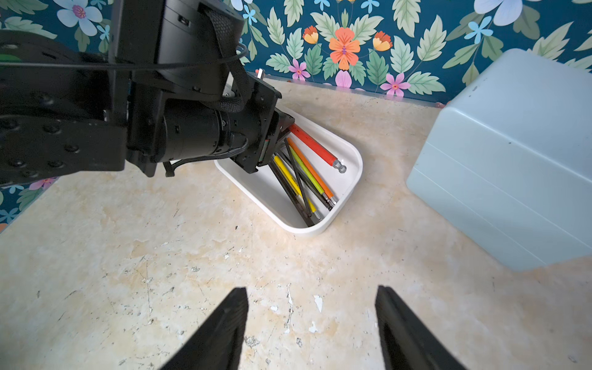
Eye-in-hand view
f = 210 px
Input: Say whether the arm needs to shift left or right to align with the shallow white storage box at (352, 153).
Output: right
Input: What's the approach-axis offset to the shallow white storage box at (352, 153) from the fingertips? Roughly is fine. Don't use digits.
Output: twenty-five centimetres
